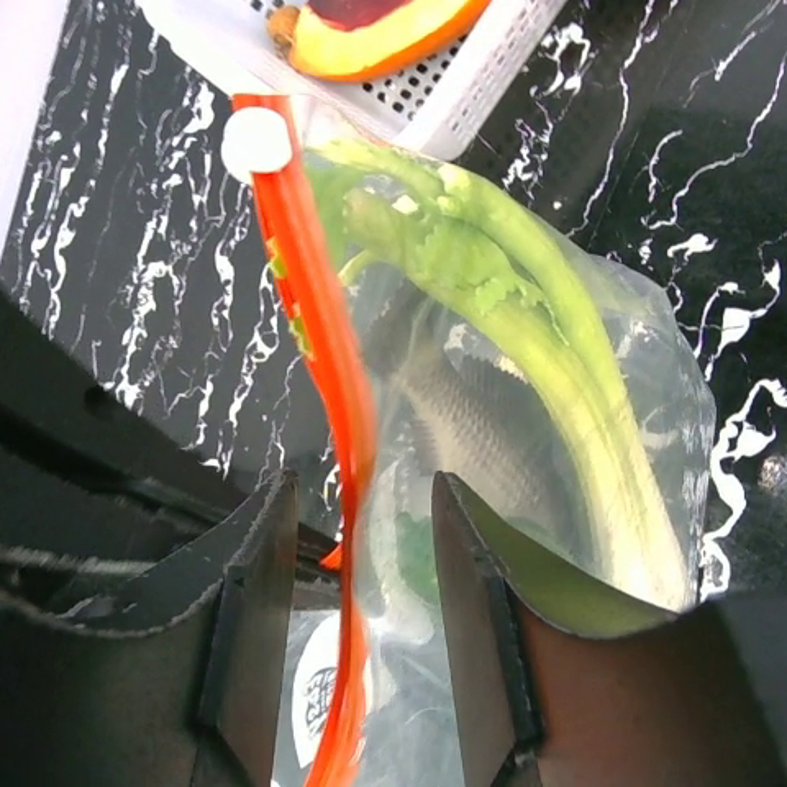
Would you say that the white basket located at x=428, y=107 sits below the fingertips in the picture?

no

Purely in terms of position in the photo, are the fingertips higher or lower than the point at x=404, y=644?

higher

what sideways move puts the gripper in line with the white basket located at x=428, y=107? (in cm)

right: 3.1

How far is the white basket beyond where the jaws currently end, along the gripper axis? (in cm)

23.2

